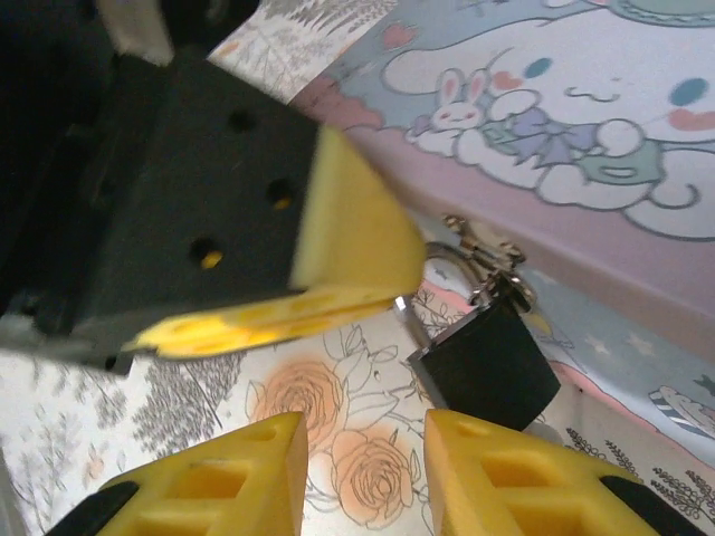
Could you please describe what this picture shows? Yellow and black gripper parts are seen near a dark padlock beside a pastel box with cartoon characters, all over a surface printed with flowers.
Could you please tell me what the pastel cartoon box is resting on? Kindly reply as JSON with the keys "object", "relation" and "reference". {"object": "pastel cartoon box", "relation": "on", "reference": "floral-patterned surface"}
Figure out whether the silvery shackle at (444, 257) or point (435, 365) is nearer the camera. Point (435, 365).
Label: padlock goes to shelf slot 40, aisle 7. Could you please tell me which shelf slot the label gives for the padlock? The label gives shelf slot 40 for the padlock.
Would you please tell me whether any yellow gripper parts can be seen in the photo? Yes, yellow gripper parts can be seen in the photo.
